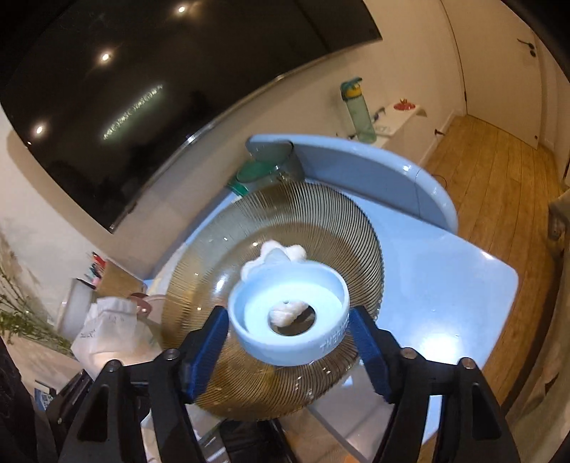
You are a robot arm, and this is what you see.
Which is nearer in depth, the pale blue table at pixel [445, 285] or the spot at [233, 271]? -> The pale blue table at pixel [445, 285].
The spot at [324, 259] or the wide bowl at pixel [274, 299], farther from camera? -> The spot at [324, 259].
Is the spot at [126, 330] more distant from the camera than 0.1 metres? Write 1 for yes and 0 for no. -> 1
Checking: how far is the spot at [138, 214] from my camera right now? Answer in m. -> Approximately 0.421 metres.
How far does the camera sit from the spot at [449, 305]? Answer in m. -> Approximately 0.176 metres.
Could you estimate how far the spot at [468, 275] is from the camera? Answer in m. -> Approximately 0.179 metres.
